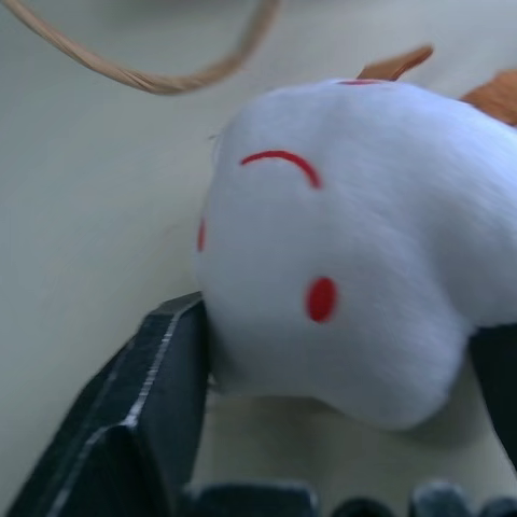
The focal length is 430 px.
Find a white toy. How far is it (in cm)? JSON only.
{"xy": [386, 232], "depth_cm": 7.2}
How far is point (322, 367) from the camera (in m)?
0.077
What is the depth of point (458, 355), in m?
0.073
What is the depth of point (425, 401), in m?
0.071
